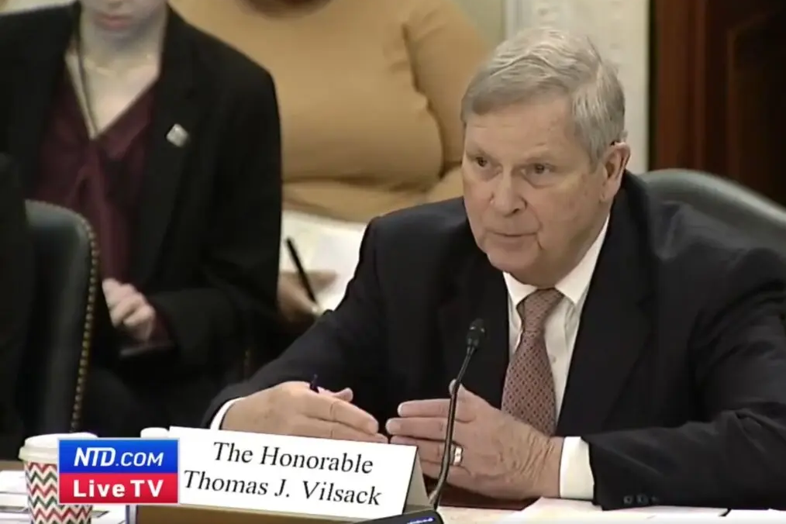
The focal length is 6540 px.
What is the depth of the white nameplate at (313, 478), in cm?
629.6
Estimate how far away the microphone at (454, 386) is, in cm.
645.4
